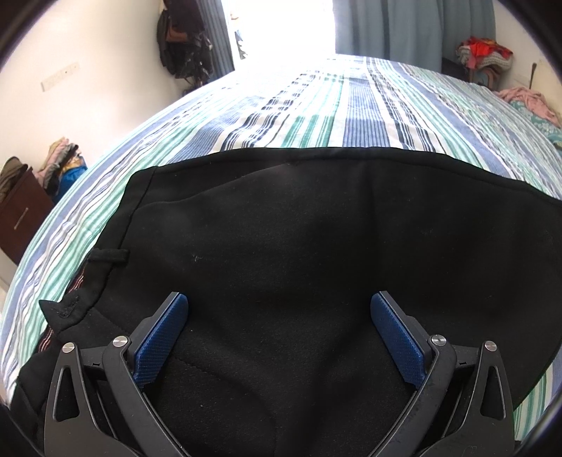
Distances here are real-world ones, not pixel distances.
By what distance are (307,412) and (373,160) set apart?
0.17 metres

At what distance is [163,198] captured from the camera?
16.2 centimetres

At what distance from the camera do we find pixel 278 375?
0.08m

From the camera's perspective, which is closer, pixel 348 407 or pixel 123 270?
pixel 348 407

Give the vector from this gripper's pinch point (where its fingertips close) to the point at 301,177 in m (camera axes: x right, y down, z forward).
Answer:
(0.017, -0.074, 0.022)

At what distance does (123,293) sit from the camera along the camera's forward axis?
0.11 m

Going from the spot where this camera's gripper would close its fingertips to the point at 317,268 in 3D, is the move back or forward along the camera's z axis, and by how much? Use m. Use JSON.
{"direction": "back", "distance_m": 0.024}

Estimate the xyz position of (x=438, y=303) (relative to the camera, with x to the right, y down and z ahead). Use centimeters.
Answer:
(8.3, 3.7, 8.6)

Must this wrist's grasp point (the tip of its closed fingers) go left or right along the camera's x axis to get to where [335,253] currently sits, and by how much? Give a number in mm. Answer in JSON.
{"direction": "right", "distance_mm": 30}

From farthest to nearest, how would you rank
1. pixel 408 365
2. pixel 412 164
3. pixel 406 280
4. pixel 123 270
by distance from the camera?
pixel 412 164, pixel 123 270, pixel 406 280, pixel 408 365

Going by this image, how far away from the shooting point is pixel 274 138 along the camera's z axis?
8.89 inches

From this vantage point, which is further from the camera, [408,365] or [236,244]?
[236,244]

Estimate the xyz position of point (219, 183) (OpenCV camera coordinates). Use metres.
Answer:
(-0.046, -0.039, 0.165)

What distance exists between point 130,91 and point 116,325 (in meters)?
2.12

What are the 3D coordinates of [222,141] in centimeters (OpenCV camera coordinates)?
(-6.8, -11.0, 24.1)

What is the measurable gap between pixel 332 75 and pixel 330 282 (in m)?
0.60

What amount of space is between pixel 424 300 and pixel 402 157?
116 mm

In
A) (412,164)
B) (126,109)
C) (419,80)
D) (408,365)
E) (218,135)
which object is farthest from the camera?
(126,109)

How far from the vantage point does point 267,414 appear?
65 millimetres

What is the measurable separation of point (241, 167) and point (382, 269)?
0.434 feet

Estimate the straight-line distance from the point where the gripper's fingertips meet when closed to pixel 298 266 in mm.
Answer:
32

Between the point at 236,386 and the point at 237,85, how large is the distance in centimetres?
61.9

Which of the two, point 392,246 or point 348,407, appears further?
point 392,246

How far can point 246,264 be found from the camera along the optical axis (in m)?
0.11

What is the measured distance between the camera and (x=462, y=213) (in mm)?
107

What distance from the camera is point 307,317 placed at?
0.305 ft

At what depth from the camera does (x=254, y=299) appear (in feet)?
0.32
